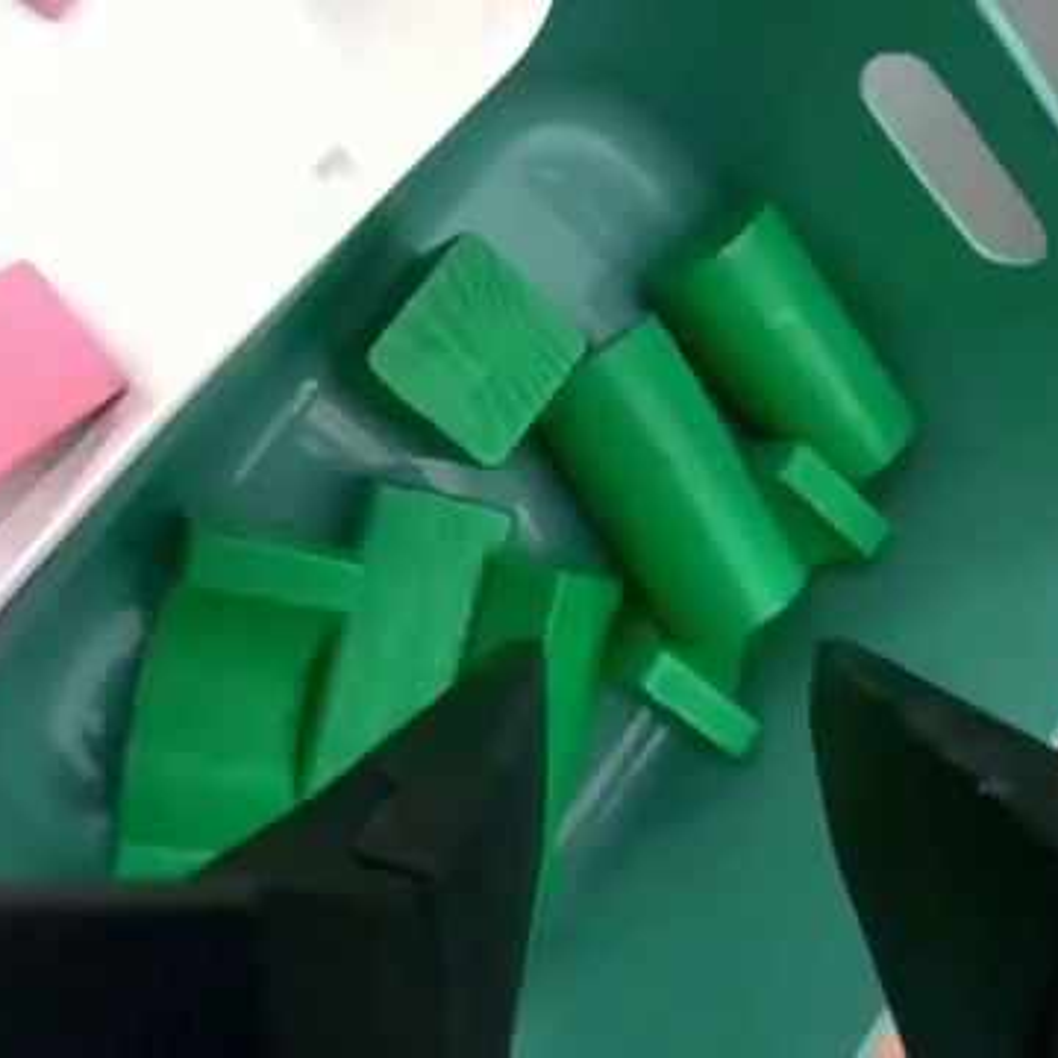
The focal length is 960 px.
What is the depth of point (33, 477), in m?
0.167
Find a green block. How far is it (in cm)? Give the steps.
Position in the image: (474, 354)
Opposite edges: (411, 296), (545, 406)
Apparent span = √((545 − 411)² + (406 − 296)²) = 173 px
Real span ≈ 3.2 cm
Depth = focal length × real span / apparent span = 960 × 3.2 / 173 = 17.8 cm
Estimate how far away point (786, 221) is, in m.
0.201
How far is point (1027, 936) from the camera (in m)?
0.063
